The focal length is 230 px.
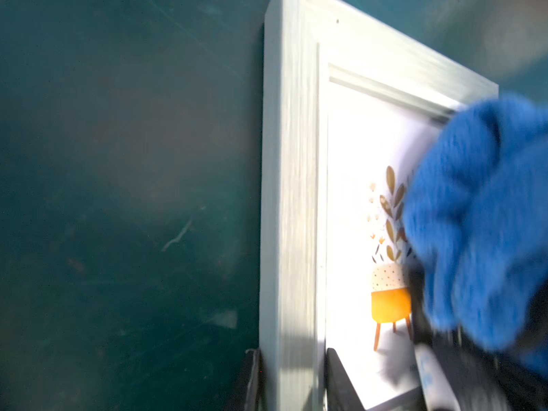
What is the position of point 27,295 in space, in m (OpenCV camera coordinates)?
(-0.075, 0.026, 0.075)

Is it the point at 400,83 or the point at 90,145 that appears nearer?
the point at 90,145

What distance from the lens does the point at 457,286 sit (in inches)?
3.26

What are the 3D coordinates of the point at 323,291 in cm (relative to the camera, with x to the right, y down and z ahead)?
(2.0, 3.2, 8.8)

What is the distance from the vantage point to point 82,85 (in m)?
0.082

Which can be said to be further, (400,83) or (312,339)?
(400,83)

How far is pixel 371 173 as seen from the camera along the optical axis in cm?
11.4

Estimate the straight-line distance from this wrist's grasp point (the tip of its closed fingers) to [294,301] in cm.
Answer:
2.4

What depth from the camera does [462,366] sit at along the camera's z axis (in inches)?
3.64

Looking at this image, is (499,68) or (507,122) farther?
(499,68)

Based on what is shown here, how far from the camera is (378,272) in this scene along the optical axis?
11.2cm

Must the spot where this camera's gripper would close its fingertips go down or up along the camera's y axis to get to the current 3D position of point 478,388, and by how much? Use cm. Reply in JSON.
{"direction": "down", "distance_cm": 1.8}

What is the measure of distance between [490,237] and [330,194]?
0.207 feet

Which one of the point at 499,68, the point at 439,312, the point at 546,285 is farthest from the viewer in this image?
the point at 499,68

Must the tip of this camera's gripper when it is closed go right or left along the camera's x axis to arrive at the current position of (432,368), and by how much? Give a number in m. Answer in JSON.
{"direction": "right", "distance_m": 0.064}

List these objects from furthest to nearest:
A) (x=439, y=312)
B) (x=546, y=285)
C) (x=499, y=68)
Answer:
(x=499, y=68) → (x=439, y=312) → (x=546, y=285)

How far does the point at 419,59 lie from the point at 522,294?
10.7cm

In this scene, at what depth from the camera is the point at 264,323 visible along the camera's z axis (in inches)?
3.42

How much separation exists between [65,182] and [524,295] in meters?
0.157

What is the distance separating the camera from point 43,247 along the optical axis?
0.077m

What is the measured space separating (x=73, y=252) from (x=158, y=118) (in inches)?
1.97

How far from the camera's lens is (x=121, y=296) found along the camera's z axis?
3.25 inches

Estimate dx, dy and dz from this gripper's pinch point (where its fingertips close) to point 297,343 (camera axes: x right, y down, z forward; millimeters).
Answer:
(1, -7, -13)

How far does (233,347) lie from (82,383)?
1.90 inches

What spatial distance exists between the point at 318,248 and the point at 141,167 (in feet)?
0.229

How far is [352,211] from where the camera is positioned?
109mm

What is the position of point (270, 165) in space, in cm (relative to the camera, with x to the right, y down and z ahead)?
(-0.1, -1.4, 9.1)
